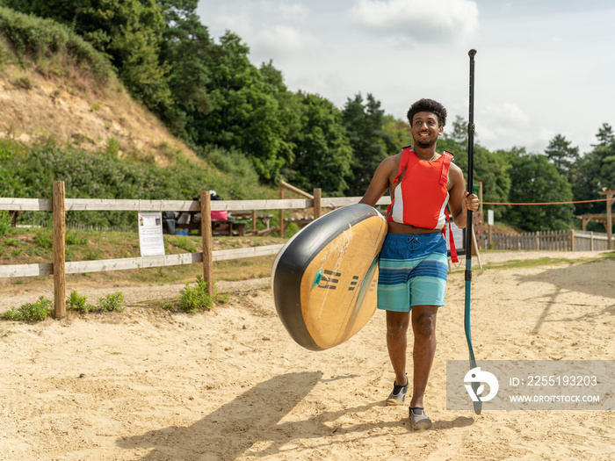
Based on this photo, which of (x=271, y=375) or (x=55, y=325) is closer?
(x=271, y=375)

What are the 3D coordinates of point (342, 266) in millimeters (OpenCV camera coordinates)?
(221, 229, 3359)

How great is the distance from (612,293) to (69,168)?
49.6 feet

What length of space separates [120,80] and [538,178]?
142 ft

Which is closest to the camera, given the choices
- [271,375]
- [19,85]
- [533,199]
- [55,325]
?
[271,375]

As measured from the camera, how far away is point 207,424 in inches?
140

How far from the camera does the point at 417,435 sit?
3258 millimetres

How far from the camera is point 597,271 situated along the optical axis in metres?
8.49

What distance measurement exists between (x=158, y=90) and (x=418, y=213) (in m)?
25.3

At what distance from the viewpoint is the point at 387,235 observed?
3561mm

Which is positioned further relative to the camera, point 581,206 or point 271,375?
point 581,206

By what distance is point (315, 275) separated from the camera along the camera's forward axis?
124 inches

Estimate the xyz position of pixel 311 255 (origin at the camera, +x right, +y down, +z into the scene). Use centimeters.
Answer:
(2, 15, 313)

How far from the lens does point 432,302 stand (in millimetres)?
3338

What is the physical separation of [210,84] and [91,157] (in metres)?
16.8

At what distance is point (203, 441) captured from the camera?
3.29m

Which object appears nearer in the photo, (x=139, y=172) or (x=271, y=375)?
(x=271, y=375)

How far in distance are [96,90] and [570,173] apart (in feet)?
192

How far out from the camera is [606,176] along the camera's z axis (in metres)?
53.0

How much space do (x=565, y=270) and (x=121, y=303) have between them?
22.7 feet

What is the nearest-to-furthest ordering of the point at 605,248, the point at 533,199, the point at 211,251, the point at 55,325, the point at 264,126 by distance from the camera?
1. the point at 55,325
2. the point at 211,251
3. the point at 605,248
4. the point at 264,126
5. the point at 533,199

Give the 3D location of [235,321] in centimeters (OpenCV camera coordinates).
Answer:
(-90, 114, 657)

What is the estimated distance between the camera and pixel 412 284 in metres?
3.40
